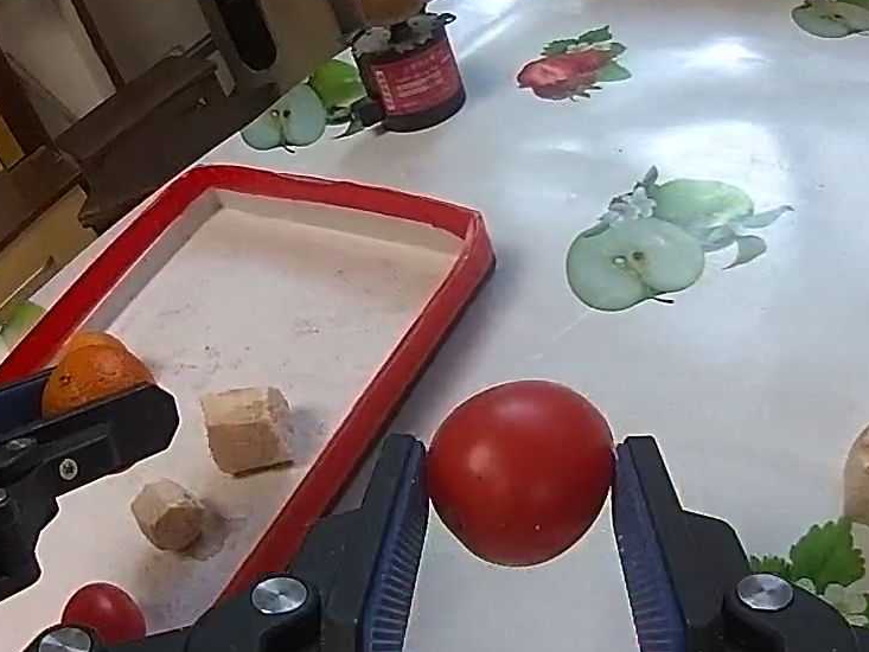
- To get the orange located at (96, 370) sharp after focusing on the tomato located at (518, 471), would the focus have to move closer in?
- no
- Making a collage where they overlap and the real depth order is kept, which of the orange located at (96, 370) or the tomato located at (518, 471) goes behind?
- the orange
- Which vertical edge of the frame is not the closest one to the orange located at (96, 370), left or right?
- right
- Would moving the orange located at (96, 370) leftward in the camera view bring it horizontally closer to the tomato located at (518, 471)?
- no
